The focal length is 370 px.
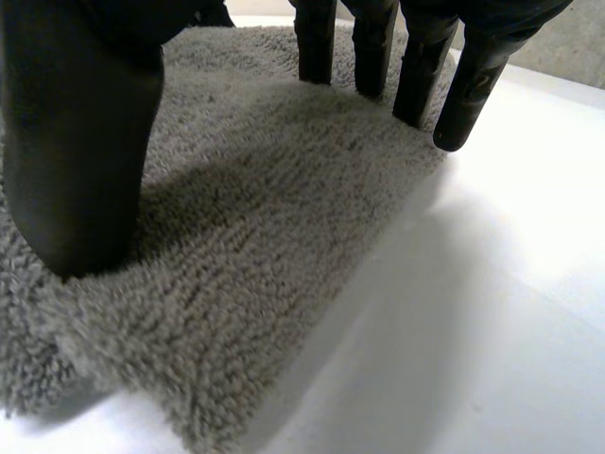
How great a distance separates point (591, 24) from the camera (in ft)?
1.715

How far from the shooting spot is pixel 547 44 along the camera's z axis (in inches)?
22.28

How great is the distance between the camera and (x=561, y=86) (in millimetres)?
506

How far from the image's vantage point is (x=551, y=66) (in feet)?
1.873

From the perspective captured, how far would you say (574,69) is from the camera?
551 millimetres

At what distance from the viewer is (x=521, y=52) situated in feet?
1.952
